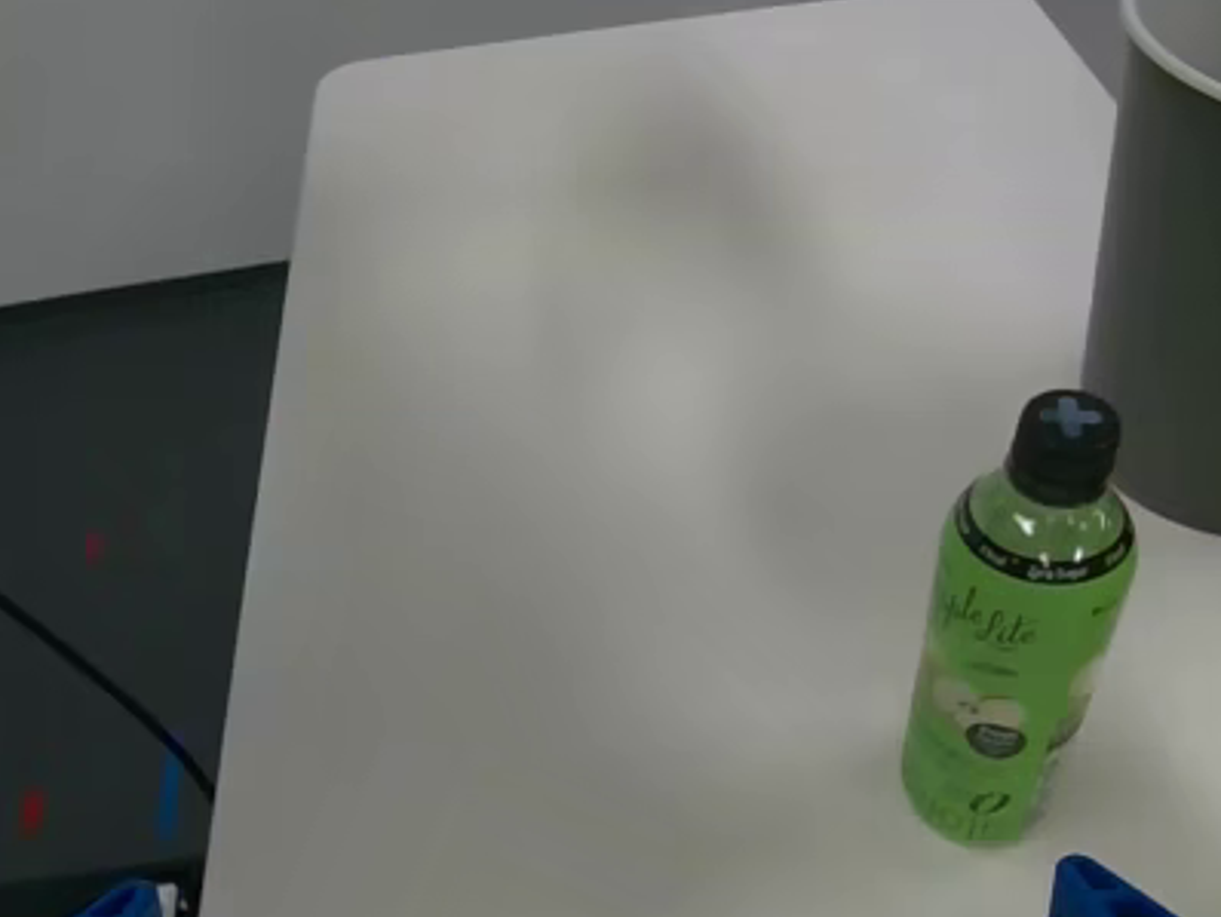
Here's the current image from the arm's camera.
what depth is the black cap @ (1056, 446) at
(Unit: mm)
approximately 356 millimetres
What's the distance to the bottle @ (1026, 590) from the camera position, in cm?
approximately 37.9 centimetres
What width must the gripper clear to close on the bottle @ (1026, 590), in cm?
approximately 5.9 centimetres
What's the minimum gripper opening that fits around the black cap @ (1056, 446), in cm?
approximately 3.0 centimetres
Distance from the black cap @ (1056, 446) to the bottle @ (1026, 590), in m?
approximately 0.049 metres
